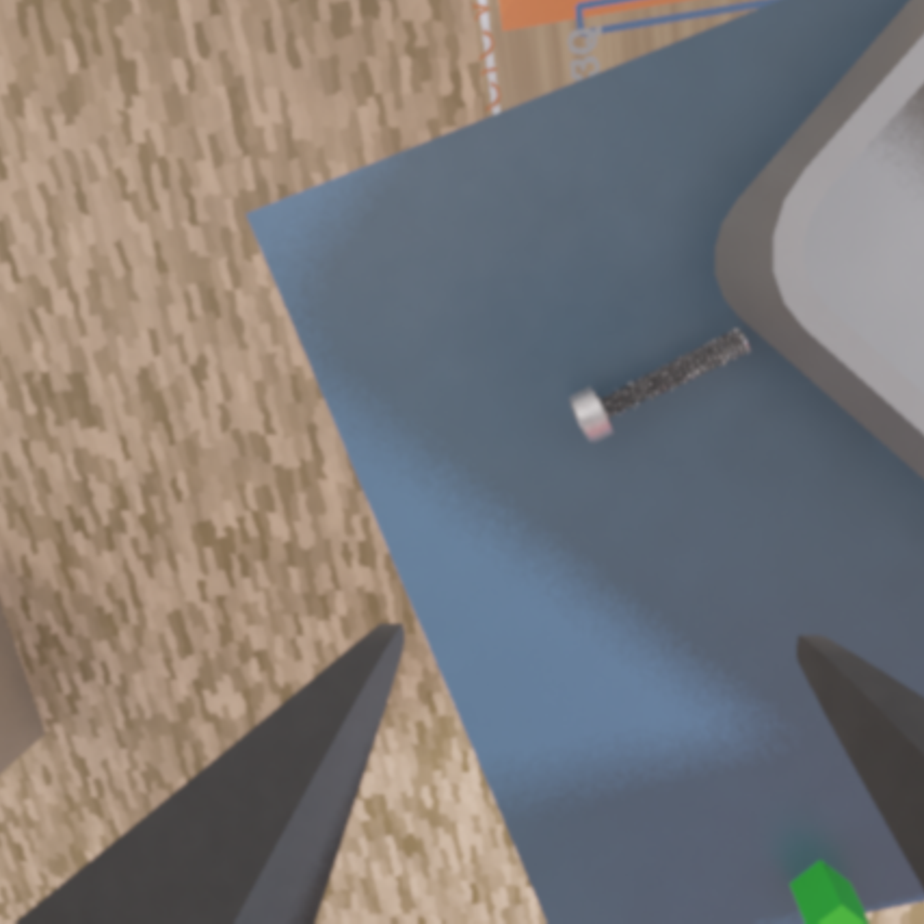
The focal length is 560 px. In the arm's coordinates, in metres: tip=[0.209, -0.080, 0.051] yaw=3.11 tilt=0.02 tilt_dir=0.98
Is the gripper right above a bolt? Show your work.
Bolt: at (661, 379)
Spot straight below the gripper: (572, 442)
Gap right in the picture ≈ 0.030 m
Gap up in the picture ≈ 0.027 m
Picture right, in the arm's axes = (cos(yaw), sin(yaw)) = (cos(3.11), sin(3.11)) = (-1.000, 0.032)
Picture up, in the arm's axes = (-sin(yaw), cos(yaw)) = (-0.032, -1.000)
Move = gap right · picture right + gap up · picture up = 0.030 · (-1.000, 0.032) + 0.027 · (-0.032, -1.000) = (-0.031, -0.026) m
New position = tip + move = (0.209, -0.080) + (-0.031, -0.026) = (0.178, -0.106) m
Distance to move = √((-0.031)² + (-0.026)²) = 0.040 m
Lined up (within 0.02 m)? 0.040 ≥ 0.02, so no
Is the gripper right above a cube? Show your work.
Cube: at (827, 896)
Spot straight below the gripper: (572, 442)
Gap right in the picture ≈ 0.112 m
Gap up in the picture ≈ -0.194 m
Picture right, in the arm's axes = (cos(yaw), sin(yaw)) = (cos(3.11), sin(3.11)) = (-1.000, 0.032)
Picture up, in the arm's axes = (-sin(yaw), cos(yaw)) = (-0.032, -1.000)
Move = gap right · picture right + gap up · picture up = 0.112 · (-1.000, 0.032) + (-0.194) · (-0.032, -1.000) = (-0.106, 0.198) m
New position = tip + move = (0.209, -0.080) + (-0.106, 0.198) = (0.103, 0.118) m
Distance to move = √((-0.106)² + 0.198²) = 0.225 m
Lined up (within 0.02 m)? 0.225 ≥ 0.02, so no
